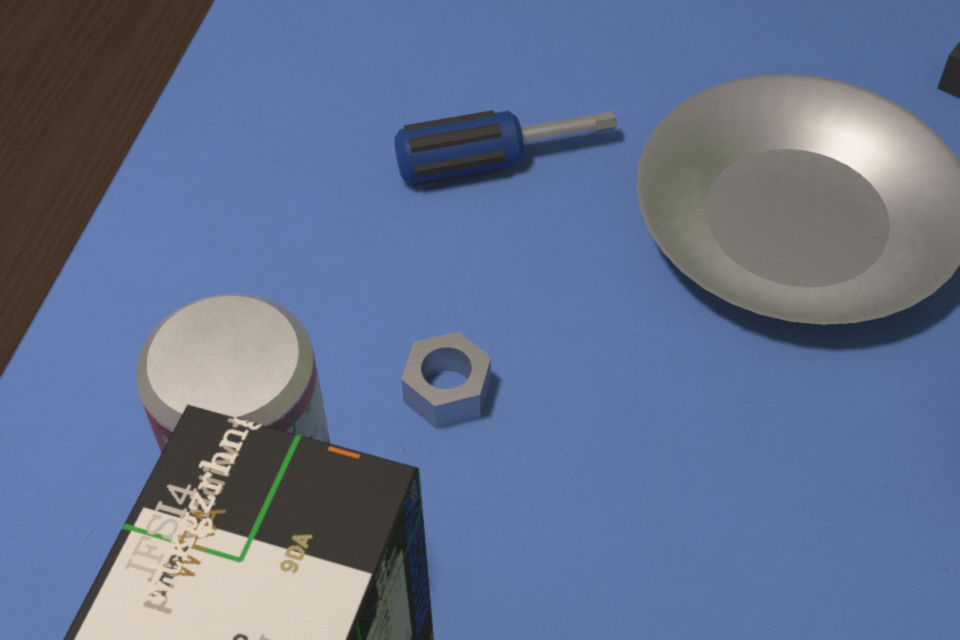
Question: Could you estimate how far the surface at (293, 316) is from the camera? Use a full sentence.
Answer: In this image, the depth of the surface at (293, 316) is roughly 424 mm.

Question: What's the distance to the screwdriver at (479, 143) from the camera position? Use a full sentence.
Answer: The screwdriver at (479, 143) is at a depth of 616 mm.

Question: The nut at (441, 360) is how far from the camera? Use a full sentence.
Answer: The nut at (441, 360) lies at roughly 563 mm from the camera.

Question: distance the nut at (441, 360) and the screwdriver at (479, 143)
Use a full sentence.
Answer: Going straight from the nut at (441, 360) to the screwdriver at (479, 143) covers 110 mm.

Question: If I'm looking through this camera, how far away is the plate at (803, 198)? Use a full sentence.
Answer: The camera depth at the plate at (803, 198) is 619 mm.

